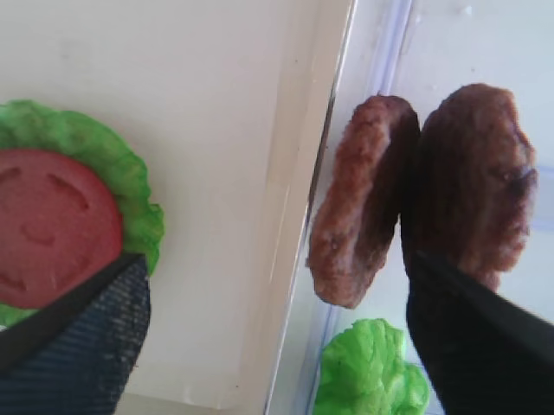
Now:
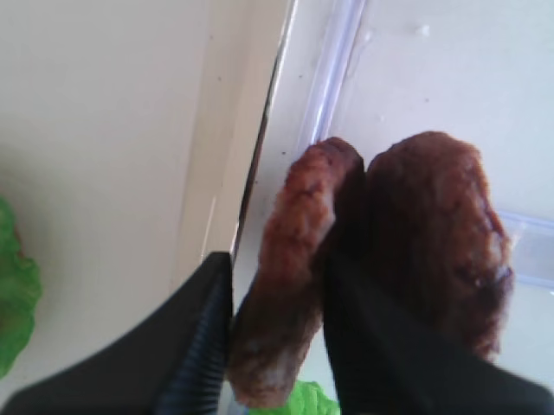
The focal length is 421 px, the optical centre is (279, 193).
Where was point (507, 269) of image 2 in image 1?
[531, 169]
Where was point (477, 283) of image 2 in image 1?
[506, 177]
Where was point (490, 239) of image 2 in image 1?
[517, 147]
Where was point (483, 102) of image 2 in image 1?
[524, 69]
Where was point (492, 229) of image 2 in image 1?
[519, 142]
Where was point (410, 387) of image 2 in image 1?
on the gripper
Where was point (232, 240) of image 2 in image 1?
[307, 196]
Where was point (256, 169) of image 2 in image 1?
[326, 135]
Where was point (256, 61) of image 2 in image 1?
[326, 45]
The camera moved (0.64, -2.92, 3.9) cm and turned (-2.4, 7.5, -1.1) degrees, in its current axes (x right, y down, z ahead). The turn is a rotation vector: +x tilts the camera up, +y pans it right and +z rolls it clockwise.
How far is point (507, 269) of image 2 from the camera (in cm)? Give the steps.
Same point in image 1: (531, 169)
Lens distortion: small
Without the rotation = (531, 169) rotated by (2.4, -7.5, 1.1) degrees = (462, 157)
Shift in y = 157 - 269 = -112 px
Pixels from centre = 157 - 193 = -36 px
Depth = (focal length * move down - pixels from centre * move ahead) / shift = (421 * (-2.92) - (-36) * 3.9) / (-112) = (-1229.32 - (-140.4)) / (-112) = -1088.92 / (-112) = 9.7 cm
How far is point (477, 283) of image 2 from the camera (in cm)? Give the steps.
Same point in image 1: (506, 177)
Lens distortion: small
Without the rotation = (506, 177) rotated by (2.4, -7.5, 1.1) degrees = (440, 164)
Shift in y = 164 - 283 = -119 px
Pixels from centre = 164 - 193 = -29 px
Depth = (focal length * move down - pixels from centre * move ahead) / shift = (421 * (-2.92) - (-29) * 3.9) / (-119) = (-1229.32 - (-113.1)) / (-119) = -1116.22 / (-119) = 9.4 cm
